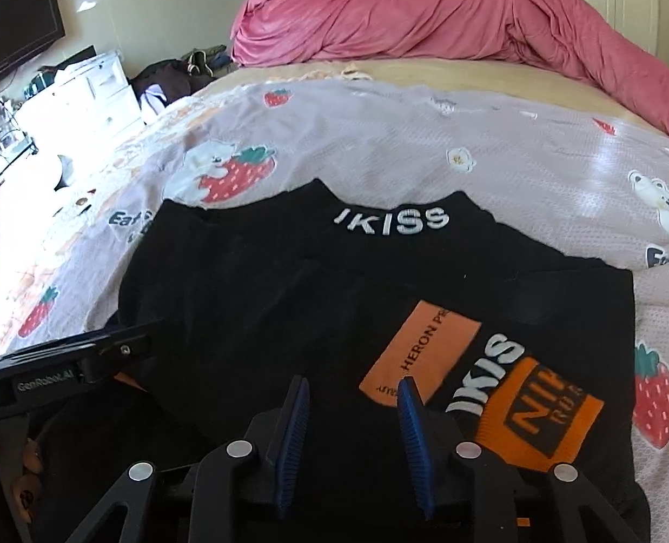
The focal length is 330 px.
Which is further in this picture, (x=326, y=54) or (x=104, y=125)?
(x=104, y=125)

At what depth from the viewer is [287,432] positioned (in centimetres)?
8.4

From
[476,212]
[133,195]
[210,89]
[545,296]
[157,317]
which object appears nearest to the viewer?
[545,296]

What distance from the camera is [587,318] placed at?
0.534 ft

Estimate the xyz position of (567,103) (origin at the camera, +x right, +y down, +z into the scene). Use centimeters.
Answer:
(47.0, -36.8, 49.9)

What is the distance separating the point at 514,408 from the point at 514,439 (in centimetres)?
1.6

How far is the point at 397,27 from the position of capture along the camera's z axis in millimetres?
774

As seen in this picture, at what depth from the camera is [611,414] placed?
0.390ft

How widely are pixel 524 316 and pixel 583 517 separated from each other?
15.1cm

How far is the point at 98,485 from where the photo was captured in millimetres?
132

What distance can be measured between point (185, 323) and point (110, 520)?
0.173 m

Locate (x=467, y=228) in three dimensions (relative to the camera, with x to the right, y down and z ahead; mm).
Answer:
(100, -34, 239)

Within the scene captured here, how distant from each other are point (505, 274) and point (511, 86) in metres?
0.622

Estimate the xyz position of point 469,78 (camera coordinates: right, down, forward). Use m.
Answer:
(0.299, -0.453, 0.624)

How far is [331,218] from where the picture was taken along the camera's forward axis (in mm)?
274

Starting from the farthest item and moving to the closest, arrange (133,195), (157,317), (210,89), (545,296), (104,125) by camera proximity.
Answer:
1. (104,125)
2. (210,89)
3. (133,195)
4. (157,317)
5. (545,296)

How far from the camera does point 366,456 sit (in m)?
0.138

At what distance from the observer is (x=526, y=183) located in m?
0.281

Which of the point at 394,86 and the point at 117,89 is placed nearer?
the point at 394,86

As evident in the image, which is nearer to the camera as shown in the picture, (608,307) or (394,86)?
(608,307)

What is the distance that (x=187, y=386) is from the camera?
0.178 metres

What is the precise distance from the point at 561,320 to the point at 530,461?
3.76 inches

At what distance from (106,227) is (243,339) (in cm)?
29.9
